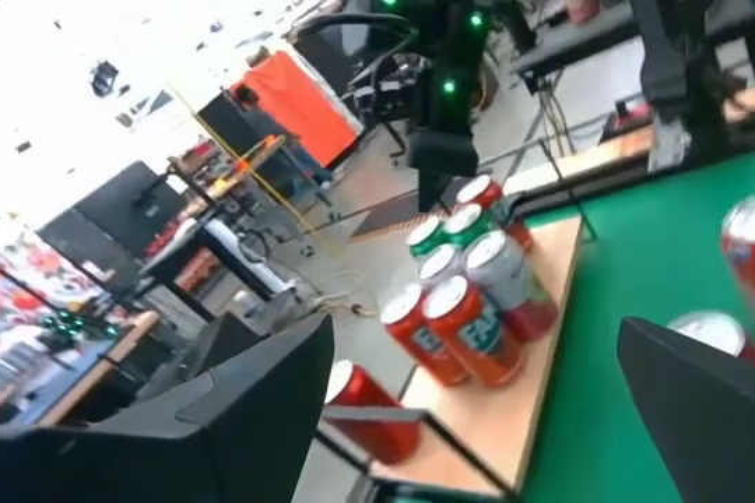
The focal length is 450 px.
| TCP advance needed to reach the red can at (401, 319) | 34.0 cm |
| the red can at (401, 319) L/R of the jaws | left |
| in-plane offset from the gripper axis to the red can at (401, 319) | left 4.8 cm / down 17.6 cm |
